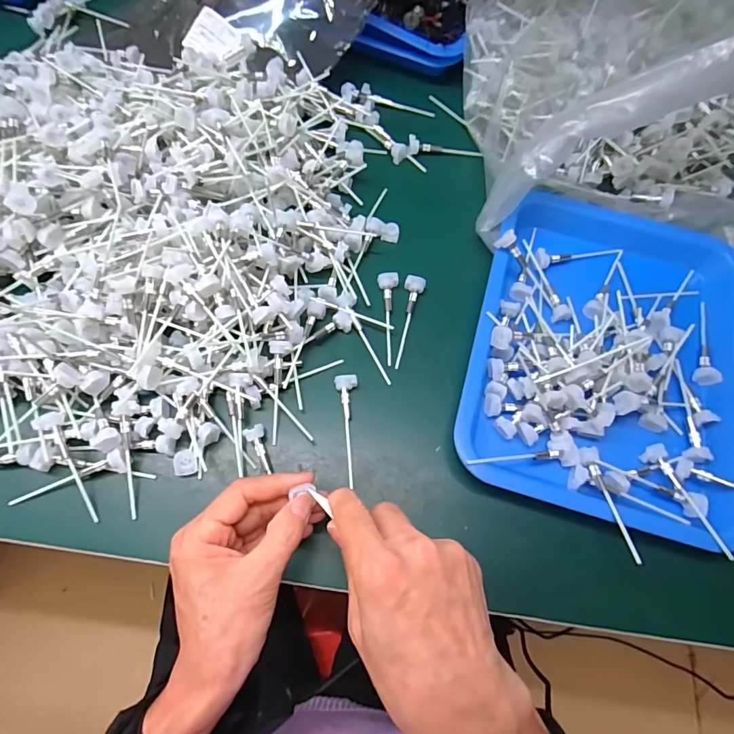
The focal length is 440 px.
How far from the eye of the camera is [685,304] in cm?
42.8

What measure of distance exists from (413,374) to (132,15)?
59.2 centimetres

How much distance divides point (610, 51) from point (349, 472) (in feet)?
1.571

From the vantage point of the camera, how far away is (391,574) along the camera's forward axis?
0.210 meters

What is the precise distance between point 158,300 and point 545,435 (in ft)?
1.059

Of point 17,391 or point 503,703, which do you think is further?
point 17,391

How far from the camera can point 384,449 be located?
1.162ft

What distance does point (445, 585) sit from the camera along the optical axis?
220 millimetres

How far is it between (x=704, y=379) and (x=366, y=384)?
0.290 metres

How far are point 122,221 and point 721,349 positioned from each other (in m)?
0.534

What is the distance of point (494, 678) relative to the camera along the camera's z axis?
0.210m

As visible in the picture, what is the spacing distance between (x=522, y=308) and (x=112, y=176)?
373mm

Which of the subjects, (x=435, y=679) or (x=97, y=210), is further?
(x=97, y=210)

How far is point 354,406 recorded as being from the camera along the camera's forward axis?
1.197 feet

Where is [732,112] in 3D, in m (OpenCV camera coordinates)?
(0.384, -0.268, 0.463)

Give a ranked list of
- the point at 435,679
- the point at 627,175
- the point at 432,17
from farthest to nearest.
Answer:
the point at 432,17 → the point at 627,175 → the point at 435,679

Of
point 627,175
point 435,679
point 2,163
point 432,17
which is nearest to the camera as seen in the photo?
point 435,679

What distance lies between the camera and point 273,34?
19.88 inches

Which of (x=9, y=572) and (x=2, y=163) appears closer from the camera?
(x=2, y=163)

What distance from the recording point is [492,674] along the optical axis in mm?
210

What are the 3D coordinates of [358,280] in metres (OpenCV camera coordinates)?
(-0.008, -0.080, 0.408)

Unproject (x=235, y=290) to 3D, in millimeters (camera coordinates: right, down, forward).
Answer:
(-105, -61, 351)

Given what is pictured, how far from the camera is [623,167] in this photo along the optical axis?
1.434 feet
